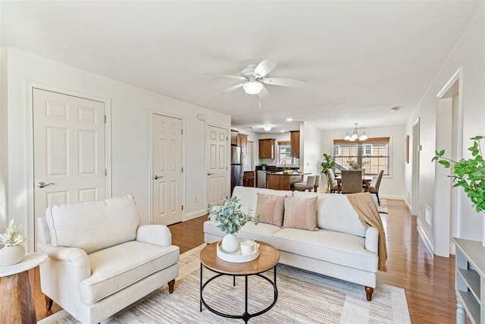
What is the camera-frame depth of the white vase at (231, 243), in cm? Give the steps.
Edge pixels: (230, 233), (230, 253)
Actual size across the line of sight ≈ 16.2 cm
Size in pixels = 253 - 233 = 20 px
Focal length ≈ 240 px
Depth = focal length * actual size / size in pixels = 240 * 16.2 / 20 = 194.4 cm
